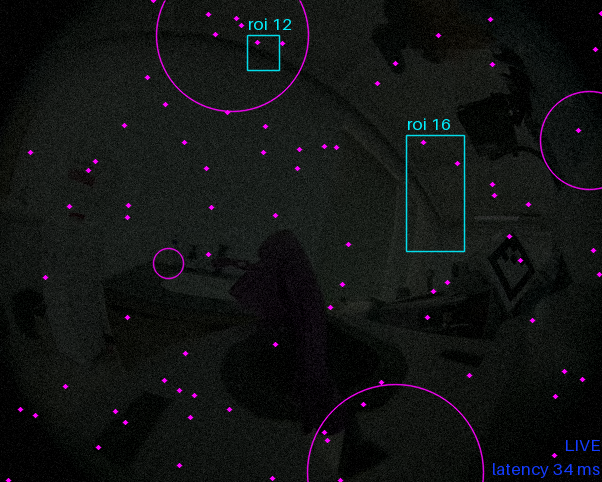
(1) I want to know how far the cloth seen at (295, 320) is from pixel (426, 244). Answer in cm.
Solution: 387.7 centimeters
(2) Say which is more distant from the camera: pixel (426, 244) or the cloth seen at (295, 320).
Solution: pixel (426, 244)
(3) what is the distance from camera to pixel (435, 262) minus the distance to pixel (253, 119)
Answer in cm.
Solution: 230.5 centimeters
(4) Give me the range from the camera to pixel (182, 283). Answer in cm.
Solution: 61.0 centimeters
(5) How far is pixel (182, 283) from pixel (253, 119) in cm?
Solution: 121.2 centimeters
